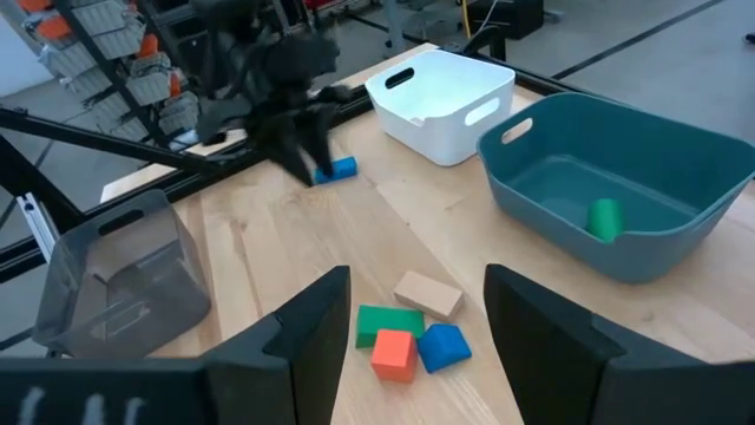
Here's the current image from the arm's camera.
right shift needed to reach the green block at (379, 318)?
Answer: no
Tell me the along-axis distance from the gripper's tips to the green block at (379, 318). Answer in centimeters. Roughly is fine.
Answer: roughly 19 centimeters
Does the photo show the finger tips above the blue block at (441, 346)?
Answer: yes
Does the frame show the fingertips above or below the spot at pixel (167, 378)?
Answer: above
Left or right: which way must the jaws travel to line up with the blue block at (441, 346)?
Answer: right
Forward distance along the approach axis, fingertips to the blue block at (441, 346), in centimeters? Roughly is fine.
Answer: roughly 15 centimeters
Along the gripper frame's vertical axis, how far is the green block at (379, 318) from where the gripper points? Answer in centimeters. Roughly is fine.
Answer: 15 centimeters down
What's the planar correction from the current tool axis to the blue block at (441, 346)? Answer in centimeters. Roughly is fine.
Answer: 4 centimeters right; 15 centimeters down
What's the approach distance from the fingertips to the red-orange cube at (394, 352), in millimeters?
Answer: roughly 149 millimeters
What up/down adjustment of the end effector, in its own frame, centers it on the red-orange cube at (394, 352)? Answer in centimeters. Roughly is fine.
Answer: 15 centimeters down
